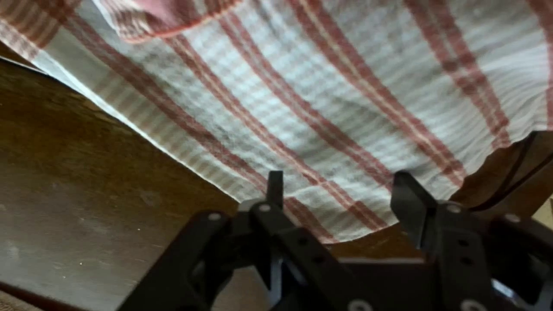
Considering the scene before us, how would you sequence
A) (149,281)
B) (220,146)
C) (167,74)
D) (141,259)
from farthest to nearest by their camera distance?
(141,259) > (220,146) > (167,74) > (149,281)

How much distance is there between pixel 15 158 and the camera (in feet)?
0.560

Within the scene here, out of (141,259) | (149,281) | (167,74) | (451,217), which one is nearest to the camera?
(149,281)

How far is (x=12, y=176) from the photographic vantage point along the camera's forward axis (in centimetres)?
17.7

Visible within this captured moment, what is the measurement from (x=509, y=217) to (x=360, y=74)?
75 millimetres

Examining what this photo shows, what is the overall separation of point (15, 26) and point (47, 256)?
0.161 metres

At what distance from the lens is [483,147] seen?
0.157m

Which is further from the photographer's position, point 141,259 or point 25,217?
point 141,259

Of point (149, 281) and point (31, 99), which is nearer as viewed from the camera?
point (149, 281)

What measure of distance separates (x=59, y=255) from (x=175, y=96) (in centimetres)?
15.7

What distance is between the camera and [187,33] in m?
0.127

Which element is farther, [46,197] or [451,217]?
[46,197]

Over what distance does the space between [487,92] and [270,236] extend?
104 mm

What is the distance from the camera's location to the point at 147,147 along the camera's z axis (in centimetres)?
17.0

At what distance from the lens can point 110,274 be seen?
0.766 ft

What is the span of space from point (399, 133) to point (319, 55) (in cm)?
5.4

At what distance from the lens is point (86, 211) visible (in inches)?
7.69

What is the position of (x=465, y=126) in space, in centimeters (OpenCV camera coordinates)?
(8.1, -1.3, 13.8)

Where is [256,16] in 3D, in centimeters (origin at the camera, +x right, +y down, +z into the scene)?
(-0.8, -4.8, 10.8)

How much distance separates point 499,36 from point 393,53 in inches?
1.28

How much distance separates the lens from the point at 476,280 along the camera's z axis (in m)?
0.078

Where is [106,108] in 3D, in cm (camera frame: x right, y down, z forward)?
(-8.1, -2.3, 15.0)

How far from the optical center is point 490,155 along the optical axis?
179 millimetres
